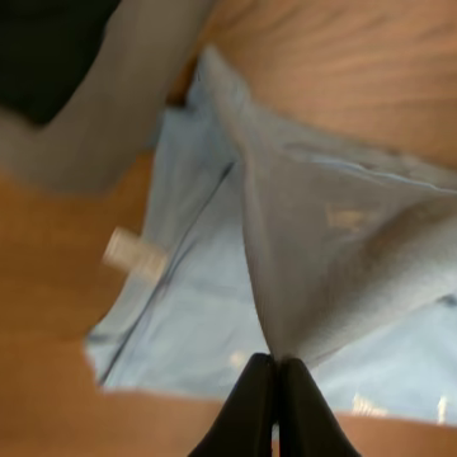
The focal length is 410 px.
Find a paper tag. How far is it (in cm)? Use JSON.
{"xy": [132, 255], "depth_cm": 33.9}
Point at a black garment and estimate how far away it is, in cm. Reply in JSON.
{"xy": [5, 50], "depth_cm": 22.2}
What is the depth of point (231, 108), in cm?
30.9
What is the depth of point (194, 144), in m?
0.317
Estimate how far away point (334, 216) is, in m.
0.341
